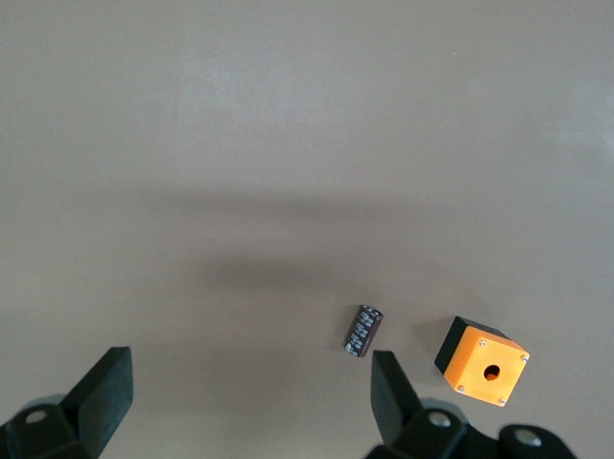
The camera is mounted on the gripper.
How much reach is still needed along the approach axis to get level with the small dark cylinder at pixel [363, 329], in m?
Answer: 0.356 meters
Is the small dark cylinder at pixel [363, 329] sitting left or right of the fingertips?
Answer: right
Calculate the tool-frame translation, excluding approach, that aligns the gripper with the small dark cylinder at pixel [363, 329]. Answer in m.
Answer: right: 0.119 meters; down: 0.137 meters
